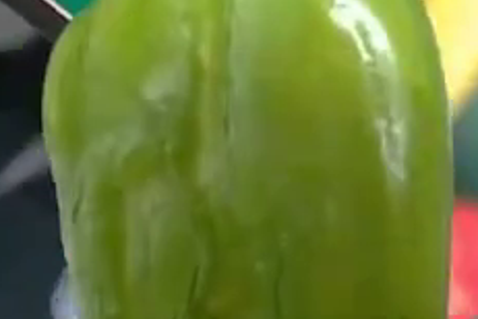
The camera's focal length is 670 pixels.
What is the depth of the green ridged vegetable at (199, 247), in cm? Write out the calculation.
Actual size ≈ 4.4 cm
Opposite edges: (65, 247), (447, 247)
Size in pixels = 447 − 65 = 382 px
Depth = focal length × actual size ÷ size in pixels = 670 × 4.4 ÷ 382 = 7.7 cm
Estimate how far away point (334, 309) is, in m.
0.072
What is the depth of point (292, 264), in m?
0.071
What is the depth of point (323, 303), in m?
0.072
